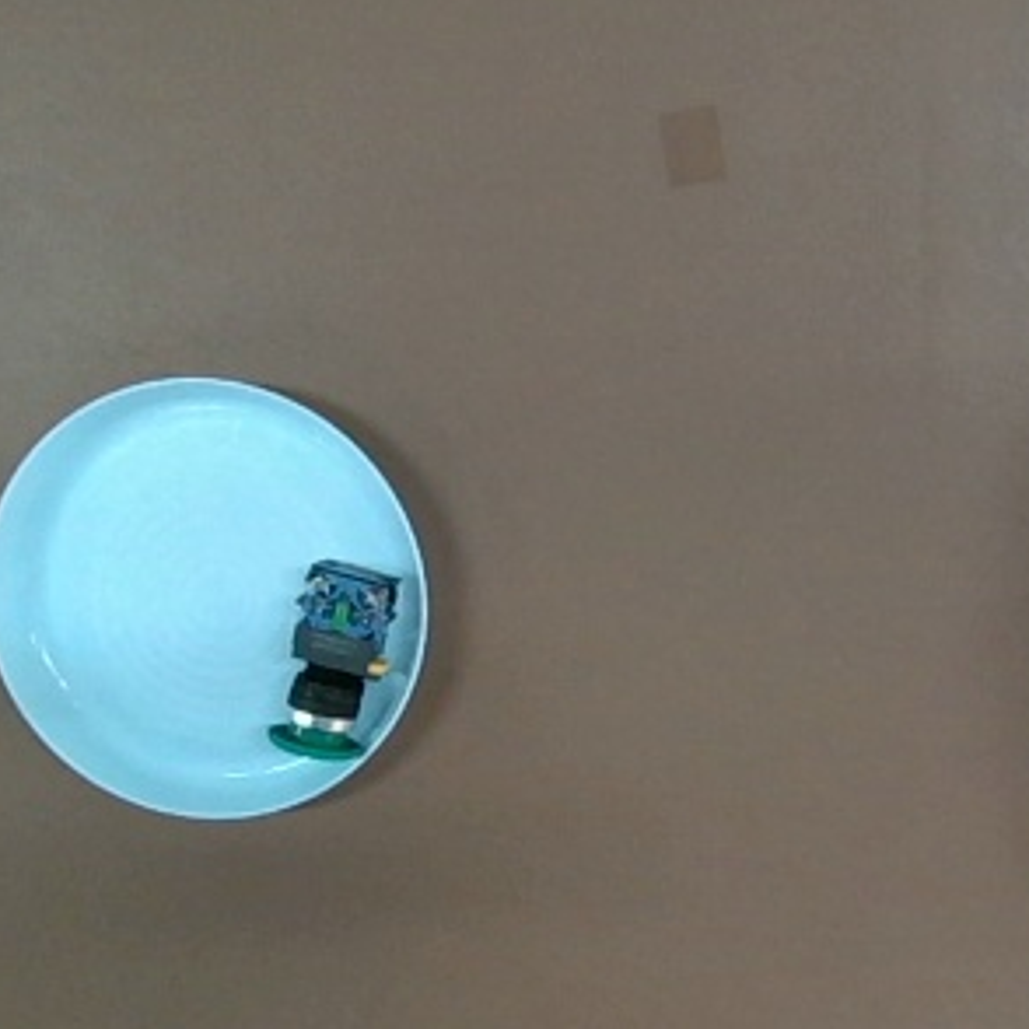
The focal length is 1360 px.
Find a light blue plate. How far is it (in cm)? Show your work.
Location: (155, 533)
Edges: (204, 379), (204, 817)
Size in the image = 817 - 379 = 438 px
Actual size ~ 18.4 cm
Distance = focal length * actual size / size in the image = 1360 * 18.4 / 438 = 57.1 cm
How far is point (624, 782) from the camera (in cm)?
59.0
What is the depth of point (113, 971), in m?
0.605
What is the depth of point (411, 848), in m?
0.595
